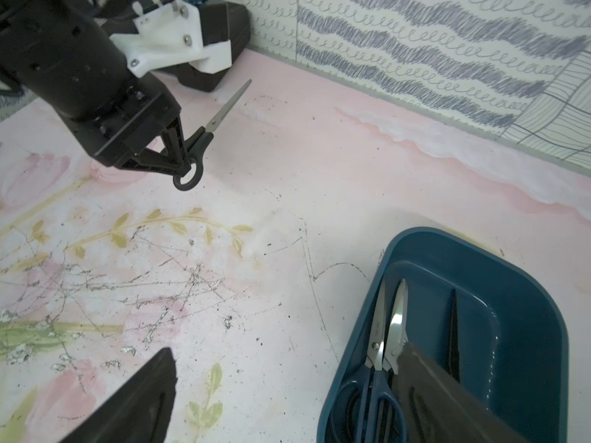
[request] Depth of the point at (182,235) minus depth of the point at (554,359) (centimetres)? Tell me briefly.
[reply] by 10.2 cm
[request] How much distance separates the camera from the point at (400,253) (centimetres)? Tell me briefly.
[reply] It's about 31.7 cm away.
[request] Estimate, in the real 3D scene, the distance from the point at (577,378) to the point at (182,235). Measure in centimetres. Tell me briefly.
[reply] My estimate is 47.7 cm.
